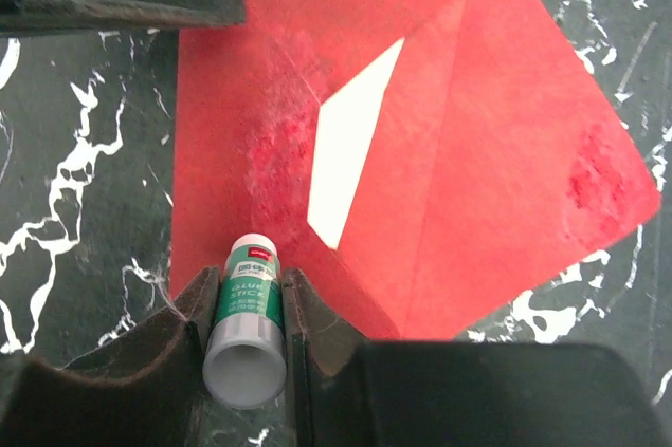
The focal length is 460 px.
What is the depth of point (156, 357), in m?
0.076
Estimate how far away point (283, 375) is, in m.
0.107
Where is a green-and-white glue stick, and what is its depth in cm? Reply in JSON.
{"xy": [244, 367], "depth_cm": 10.7}
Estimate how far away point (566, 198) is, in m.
0.181
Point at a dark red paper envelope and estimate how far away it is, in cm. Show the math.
Position in the image: (500, 172)
Edge pixels: (176, 152), (636, 152)
Size in the image = 636 - 176 = 460 px
Actual size ≈ 18.4 cm
Distance from the camera = focal length * actual size / size in the image = 460 * 18.4 / 460 = 18.4 cm
